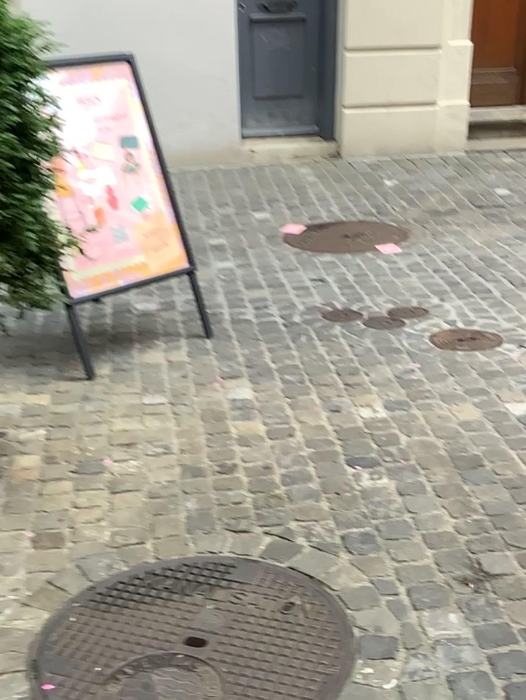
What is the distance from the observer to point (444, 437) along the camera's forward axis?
3277 millimetres

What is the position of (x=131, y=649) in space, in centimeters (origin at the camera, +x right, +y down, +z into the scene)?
(-30, 68, 229)

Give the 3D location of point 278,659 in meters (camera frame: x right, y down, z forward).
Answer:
(0.03, 0.69, 2.24)

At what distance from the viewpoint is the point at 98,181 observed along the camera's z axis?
3.81 m

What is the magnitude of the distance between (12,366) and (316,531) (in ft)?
5.97

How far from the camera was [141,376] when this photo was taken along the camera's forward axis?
12.9 ft

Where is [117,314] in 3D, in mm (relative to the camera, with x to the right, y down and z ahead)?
(-655, -159, 4584)

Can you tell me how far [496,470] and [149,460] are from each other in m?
1.08

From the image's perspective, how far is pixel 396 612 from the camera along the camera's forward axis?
2389mm

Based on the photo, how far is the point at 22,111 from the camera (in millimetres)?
2603

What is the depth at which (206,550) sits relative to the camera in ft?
8.85

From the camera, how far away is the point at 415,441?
3255 millimetres

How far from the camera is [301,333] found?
431 centimetres

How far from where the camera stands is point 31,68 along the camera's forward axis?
2.67 m
